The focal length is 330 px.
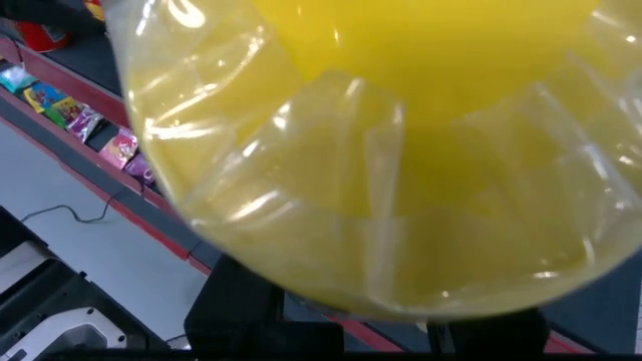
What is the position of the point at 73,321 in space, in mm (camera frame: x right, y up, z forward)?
(-297, -171, 400)

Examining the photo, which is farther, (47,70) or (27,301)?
(47,70)

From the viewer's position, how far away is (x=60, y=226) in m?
1.425

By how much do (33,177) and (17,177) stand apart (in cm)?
8.4

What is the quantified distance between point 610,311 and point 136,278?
4.606ft

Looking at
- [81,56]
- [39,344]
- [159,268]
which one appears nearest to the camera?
[39,344]

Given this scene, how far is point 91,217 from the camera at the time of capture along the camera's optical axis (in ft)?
4.689

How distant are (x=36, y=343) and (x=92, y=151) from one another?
71.7 cm

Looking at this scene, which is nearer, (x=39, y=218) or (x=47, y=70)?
(x=47, y=70)

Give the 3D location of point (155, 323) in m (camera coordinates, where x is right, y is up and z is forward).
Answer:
(-0.584, -0.514, 1.184)

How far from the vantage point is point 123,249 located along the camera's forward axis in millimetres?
1338

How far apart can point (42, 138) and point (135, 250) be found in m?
0.760

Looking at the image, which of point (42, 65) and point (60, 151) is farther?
point (60, 151)

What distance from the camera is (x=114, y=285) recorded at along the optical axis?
1270 millimetres

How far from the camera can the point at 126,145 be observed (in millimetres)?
935

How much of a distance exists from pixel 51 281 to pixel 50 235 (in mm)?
1259

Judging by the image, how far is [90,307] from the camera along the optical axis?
0.427 m

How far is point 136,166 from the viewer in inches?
35.42

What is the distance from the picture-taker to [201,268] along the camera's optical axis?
1.199 meters

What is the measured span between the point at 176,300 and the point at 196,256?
0.615ft

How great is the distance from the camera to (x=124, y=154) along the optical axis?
929mm

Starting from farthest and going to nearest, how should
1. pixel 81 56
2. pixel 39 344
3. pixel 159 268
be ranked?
pixel 159 268 → pixel 81 56 → pixel 39 344

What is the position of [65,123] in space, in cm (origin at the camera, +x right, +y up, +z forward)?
(-77.6, 17.8, 100.8)
